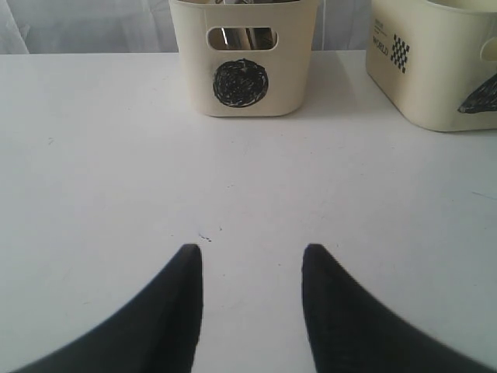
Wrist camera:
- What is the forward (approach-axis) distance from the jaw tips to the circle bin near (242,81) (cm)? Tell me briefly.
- Estimated 36.6 centimeters.
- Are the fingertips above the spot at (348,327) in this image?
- Yes.
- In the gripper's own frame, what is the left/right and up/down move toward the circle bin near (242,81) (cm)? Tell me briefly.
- You'd go 0.8 centimeters left and 0.9 centimeters up.
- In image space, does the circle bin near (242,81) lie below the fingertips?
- No.
